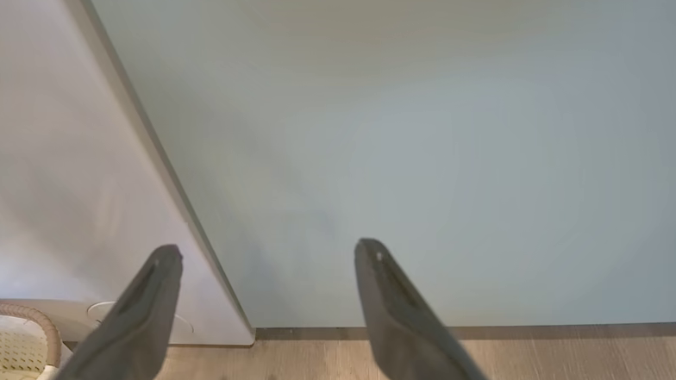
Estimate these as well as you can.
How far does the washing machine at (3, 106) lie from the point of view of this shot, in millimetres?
Approx. 200 mm.
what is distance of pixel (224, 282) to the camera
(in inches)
Approx. 14.2 in.
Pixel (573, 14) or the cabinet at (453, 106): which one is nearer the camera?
Pixel (573, 14).
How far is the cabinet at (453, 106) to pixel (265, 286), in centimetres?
Approx. 21.4 cm.
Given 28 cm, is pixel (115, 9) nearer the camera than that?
Yes.
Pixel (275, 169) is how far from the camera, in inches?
Approx. 9.6 in.
